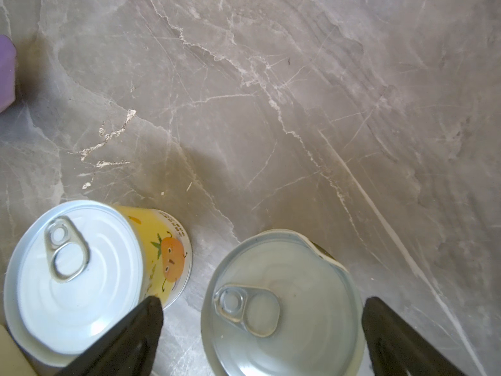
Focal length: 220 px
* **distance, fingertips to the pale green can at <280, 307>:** 10 mm
